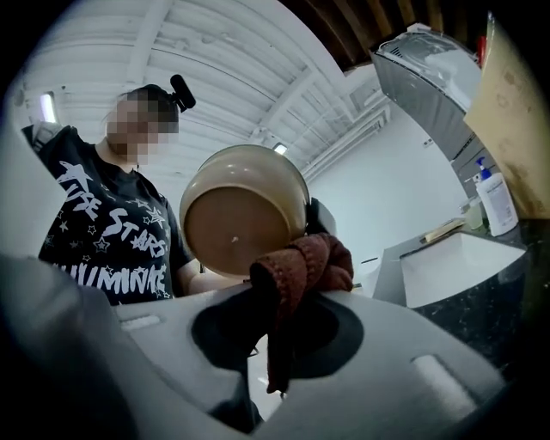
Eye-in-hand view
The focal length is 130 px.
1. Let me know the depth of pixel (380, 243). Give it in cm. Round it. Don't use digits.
One hundred ninety centimetres.
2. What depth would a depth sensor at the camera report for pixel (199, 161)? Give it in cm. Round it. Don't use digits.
One hundred ninety-five centimetres.
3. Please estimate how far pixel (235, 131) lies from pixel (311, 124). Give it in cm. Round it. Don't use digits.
One hundred seventeen centimetres.
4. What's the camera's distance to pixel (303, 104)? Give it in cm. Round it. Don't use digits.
One hundred fifty-six centimetres.
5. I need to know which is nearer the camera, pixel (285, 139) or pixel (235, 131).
Pixel (235, 131).
